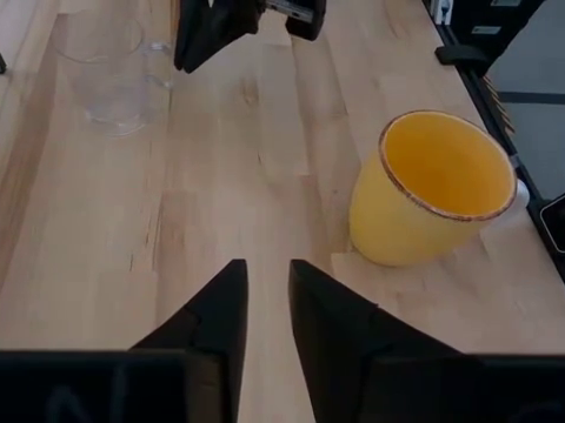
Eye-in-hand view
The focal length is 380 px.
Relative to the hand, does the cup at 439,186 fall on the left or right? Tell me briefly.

Going by the photo, right.

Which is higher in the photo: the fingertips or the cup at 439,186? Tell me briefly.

In the photo, the cup at 439,186 appears higher than the fingertips.

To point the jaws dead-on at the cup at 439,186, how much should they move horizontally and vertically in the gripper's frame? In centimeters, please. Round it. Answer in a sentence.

It's 14 centimeters to the right and 2 centimeters down.

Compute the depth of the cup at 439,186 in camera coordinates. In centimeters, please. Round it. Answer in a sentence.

It's 29 centimeters away.

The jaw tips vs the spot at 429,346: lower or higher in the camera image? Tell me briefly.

In the camera image, the jaw tips appear higher than the spot at 429,346.

